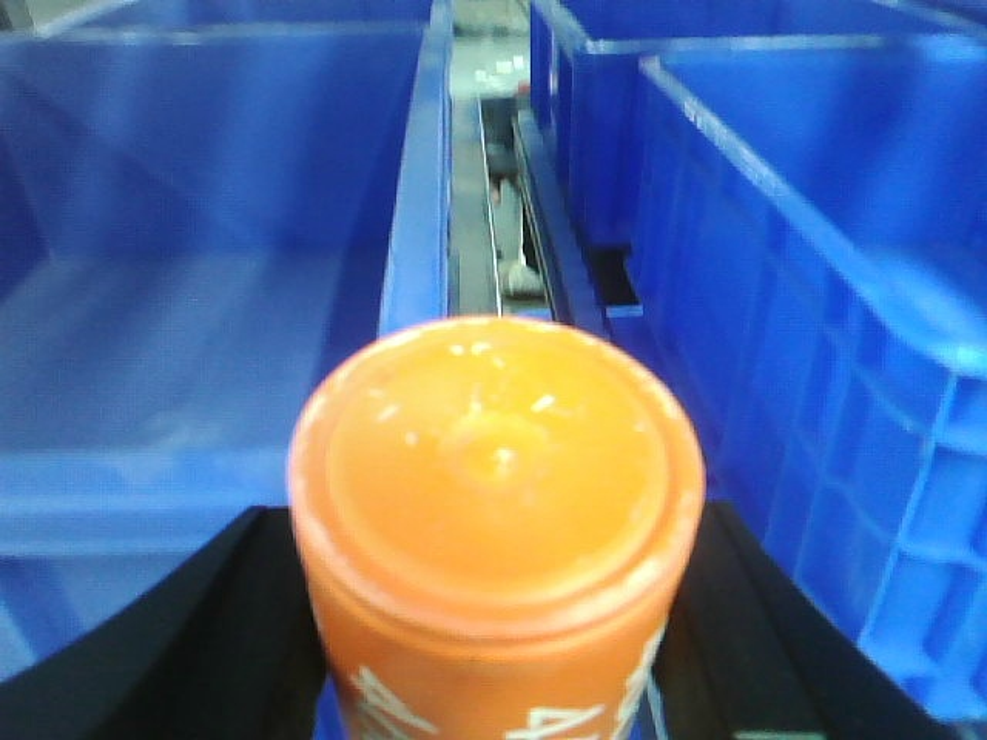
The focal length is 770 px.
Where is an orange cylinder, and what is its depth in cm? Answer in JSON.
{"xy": [497, 464], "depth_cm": 8.5}
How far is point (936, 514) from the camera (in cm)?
24.9
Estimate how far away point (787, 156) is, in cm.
57.1
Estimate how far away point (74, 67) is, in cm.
54.6
